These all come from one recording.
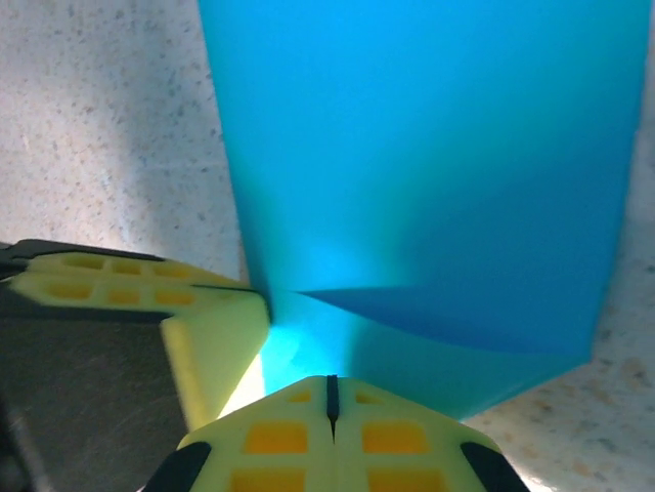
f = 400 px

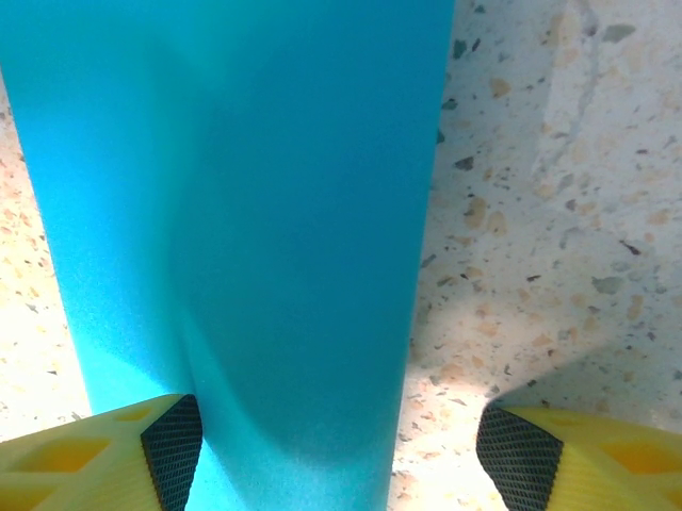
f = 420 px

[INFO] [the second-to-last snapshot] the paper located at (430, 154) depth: 7.8 cm.
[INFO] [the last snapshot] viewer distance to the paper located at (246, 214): 7.8 cm.
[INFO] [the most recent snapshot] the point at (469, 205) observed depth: 7.1 cm.
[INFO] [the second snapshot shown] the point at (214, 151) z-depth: 7.5 cm.
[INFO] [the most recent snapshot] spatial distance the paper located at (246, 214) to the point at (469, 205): 4.0 cm.
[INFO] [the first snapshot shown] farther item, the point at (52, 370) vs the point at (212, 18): The point at (212, 18).
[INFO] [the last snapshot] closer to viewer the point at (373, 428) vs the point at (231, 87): The point at (231, 87).
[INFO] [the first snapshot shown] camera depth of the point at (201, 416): 9.7 cm.
